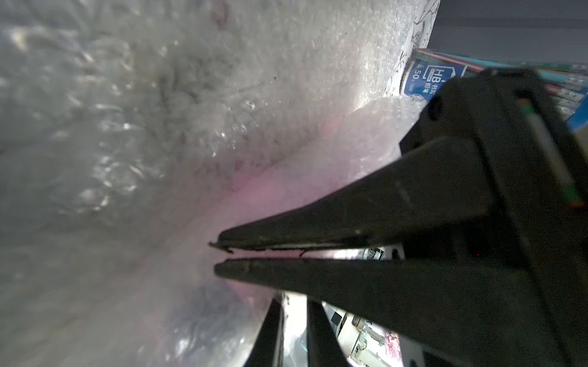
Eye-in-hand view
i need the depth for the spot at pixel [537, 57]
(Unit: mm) about 362 millimeters
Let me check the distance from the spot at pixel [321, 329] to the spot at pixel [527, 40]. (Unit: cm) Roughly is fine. about 57 centimeters
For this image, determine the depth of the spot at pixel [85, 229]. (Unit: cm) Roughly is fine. about 6 centimeters
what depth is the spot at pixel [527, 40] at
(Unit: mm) about 358 millimeters
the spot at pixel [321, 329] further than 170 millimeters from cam no
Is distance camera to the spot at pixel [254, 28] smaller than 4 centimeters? no
